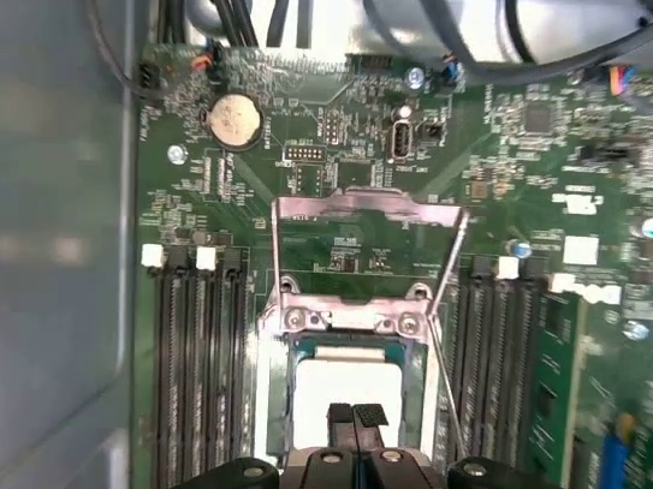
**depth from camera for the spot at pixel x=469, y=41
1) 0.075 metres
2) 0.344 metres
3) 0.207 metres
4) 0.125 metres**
3

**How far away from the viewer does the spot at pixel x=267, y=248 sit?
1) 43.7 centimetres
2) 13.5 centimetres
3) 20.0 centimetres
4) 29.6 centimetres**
3

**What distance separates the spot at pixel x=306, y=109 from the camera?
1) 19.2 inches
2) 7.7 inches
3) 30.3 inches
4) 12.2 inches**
2

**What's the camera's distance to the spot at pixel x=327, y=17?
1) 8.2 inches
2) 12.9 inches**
1

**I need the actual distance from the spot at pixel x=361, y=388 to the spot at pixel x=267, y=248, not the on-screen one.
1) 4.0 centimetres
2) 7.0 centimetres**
2

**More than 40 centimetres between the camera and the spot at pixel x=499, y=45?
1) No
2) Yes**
1

